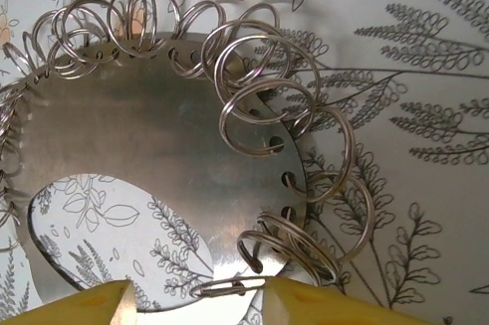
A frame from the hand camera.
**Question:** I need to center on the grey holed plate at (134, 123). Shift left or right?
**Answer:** From what I can see, left.

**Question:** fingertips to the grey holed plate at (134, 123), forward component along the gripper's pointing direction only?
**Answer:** About 5.8 centimetres along the axis.

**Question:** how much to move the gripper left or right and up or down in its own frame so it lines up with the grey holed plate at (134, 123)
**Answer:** You'd move 2.1 centimetres to the left and 2.2 centimetres up.

